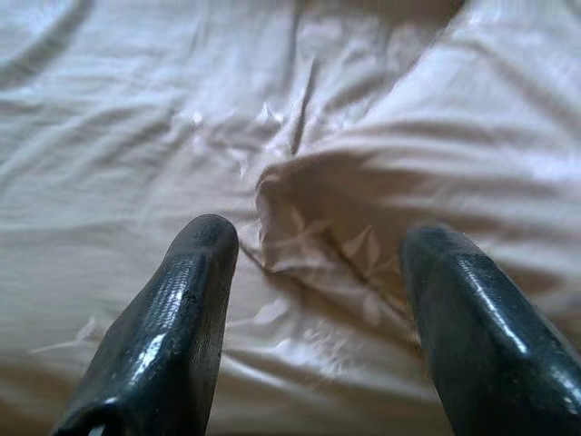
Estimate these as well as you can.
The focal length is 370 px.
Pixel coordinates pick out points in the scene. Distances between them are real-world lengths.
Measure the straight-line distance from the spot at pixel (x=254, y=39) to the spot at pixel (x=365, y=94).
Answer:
Somewhere around 0.164 m.
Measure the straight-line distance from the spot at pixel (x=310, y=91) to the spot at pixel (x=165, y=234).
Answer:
Somewhere around 0.245 m.
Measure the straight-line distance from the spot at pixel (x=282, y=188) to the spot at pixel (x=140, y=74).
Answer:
Somewhere around 0.243 m.
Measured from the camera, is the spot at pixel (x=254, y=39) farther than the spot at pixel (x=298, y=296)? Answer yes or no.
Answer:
yes
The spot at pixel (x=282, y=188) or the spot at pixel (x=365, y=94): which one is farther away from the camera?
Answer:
I think the spot at pixel (x=365, y=94).
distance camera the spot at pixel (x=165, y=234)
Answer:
0.333 m, roughly.
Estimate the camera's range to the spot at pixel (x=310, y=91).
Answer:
Roughly 0.445 m from the viewpoint.
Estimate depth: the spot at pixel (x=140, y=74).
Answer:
The camera is 0.422 m from the spot at pixel (x=140, y=74).
